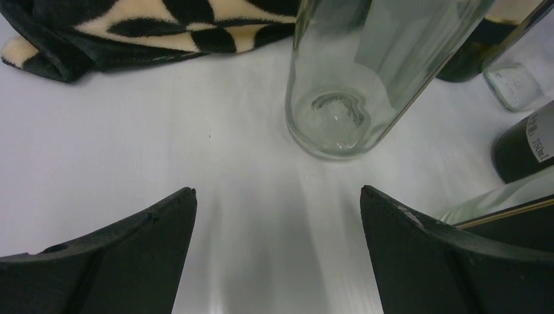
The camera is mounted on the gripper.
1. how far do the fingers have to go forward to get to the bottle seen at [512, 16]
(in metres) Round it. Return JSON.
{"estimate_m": 0.12}
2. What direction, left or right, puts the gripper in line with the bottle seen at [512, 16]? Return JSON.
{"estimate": "right"}
